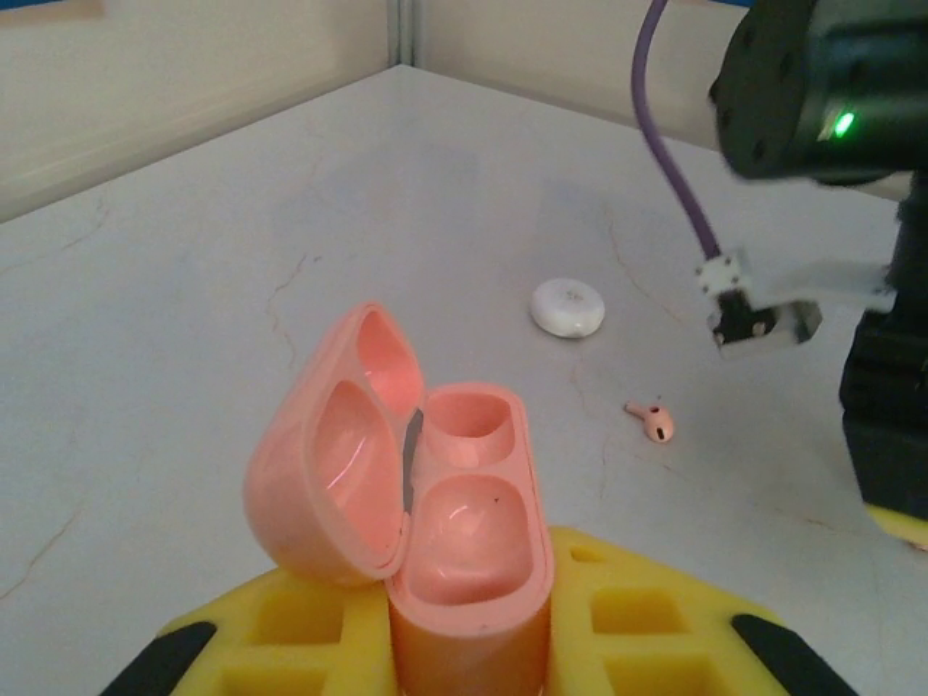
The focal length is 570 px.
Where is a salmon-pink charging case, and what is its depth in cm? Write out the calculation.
Pixel: (466, 564)
Endpoints: (272, 419), (547, 600)
Size in the image = sqrt((547 - 272)**2 + (600 - 419)**2) = 329 px
Physical size ~ 3.9 cm
Distance = focal length * physical size / size in the image = 570 * 3.9 / 329 = 6.8 cm
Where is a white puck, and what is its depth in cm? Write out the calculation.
Pixel: (569, 308)
Endpoints: (531, 308), (603, 308)
Size in the image = 603 - 531 = 72 px
Physical size ~ 4.8 cm
Distance = focal length * physical size / size in the image = 570 * 4.8 / 72 = 38.0 cm
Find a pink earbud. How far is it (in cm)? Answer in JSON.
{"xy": [659, 424], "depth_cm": 31.3}
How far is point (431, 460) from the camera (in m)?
0.091
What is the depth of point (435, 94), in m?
0.692
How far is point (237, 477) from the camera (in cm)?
28.7
